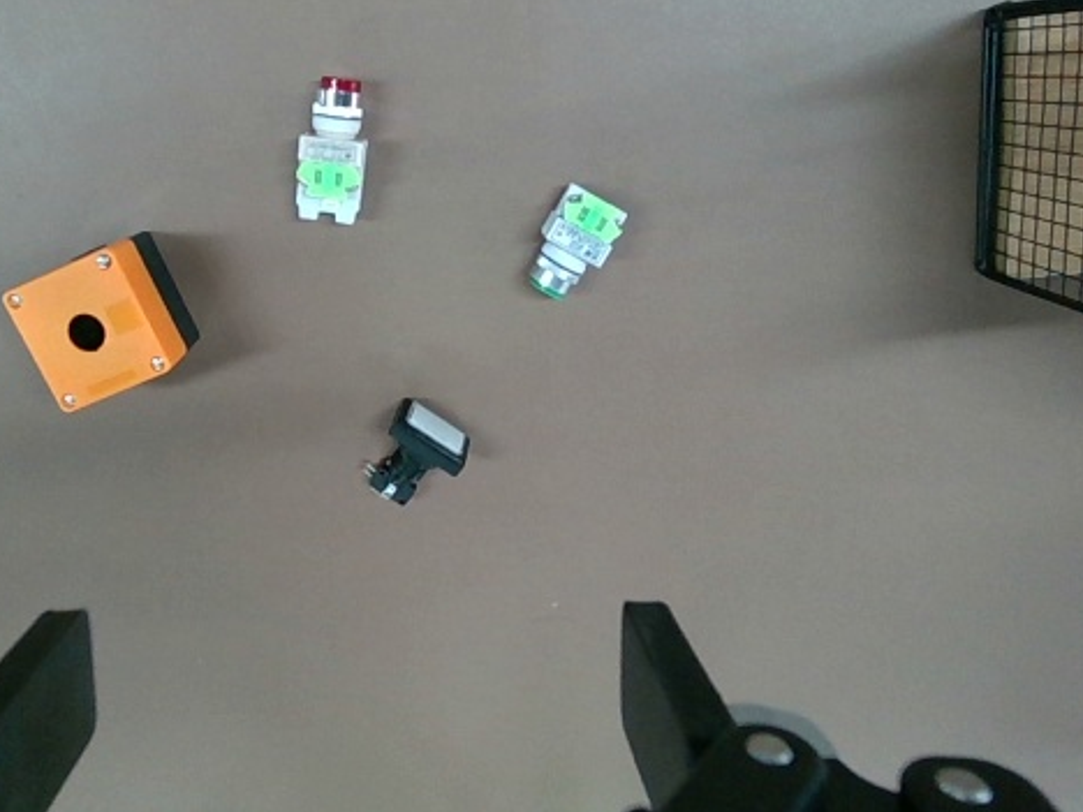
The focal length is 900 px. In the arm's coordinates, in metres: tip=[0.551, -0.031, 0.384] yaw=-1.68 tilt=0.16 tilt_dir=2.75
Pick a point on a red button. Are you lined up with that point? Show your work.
Red button: pixel (329, 158)
Where the gripper would land: (430, 236)
Offset right in the image ≈ -0.056 m
Offset up in the image ≈ 0.050 m
Image right, in the arm's axes = (cos(yaw), sin(yaw)) = (cos(-1.68), sin(-1.68)) = (-0.109, -0.994)
Image up, in the arm's axes = (-sin(yaw), cos(yaw)) = (0.994, -0.109)
Move = offset right * image right + offset up * image up = -0.056 * (-0.109, -0.994) + 0.050 * (0.994, -0.109) = (0.056, 0.050) m
Goal = tip + move = (0.551, -0.031) + (0.056, 0.050) = (0.607, 0.019) m
Distance to move = sqrt(0.056^2 + 0.050^2) = 0.075 m
Lined up (within 0.02 m)? 0.075 >= 0.02, so no
